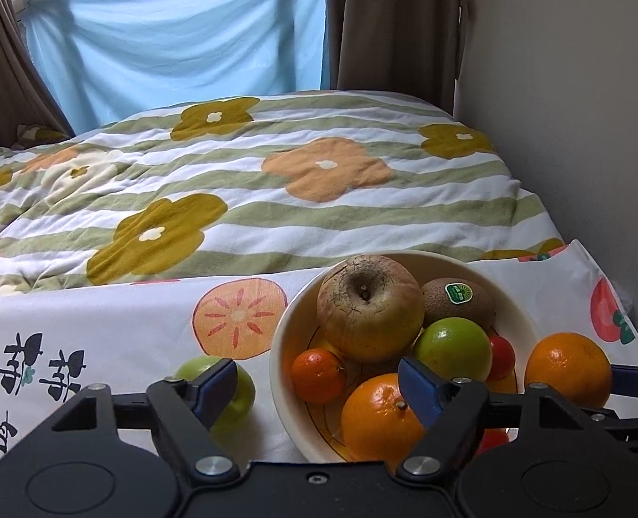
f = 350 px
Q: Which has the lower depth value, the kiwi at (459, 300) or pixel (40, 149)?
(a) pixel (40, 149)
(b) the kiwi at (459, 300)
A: (b)
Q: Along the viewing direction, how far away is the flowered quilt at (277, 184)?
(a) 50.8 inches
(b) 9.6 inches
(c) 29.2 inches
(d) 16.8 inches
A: (c)
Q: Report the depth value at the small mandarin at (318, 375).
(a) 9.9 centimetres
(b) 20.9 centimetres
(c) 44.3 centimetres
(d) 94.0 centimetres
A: (b)
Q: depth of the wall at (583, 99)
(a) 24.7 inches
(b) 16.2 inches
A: (a)
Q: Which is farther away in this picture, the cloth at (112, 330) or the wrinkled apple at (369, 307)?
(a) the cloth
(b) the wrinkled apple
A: (a)
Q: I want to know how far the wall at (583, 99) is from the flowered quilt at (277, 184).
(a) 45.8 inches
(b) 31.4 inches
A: (b)
